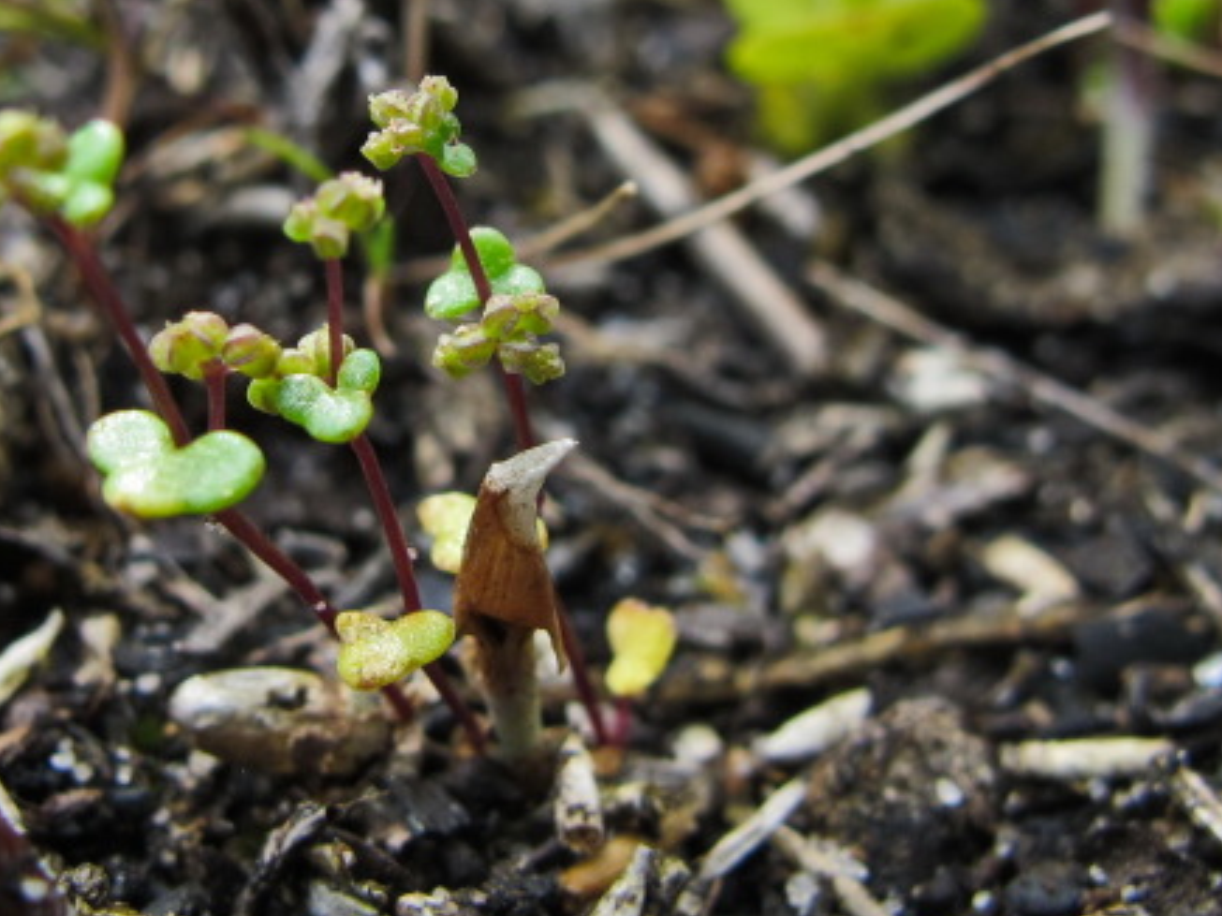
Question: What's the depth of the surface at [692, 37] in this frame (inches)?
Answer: 5.6 in.

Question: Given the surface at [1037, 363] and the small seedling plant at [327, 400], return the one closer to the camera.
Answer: The small seedling plant at [327, 400].

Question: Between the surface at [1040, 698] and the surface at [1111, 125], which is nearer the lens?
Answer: The surface at [1040, 698].

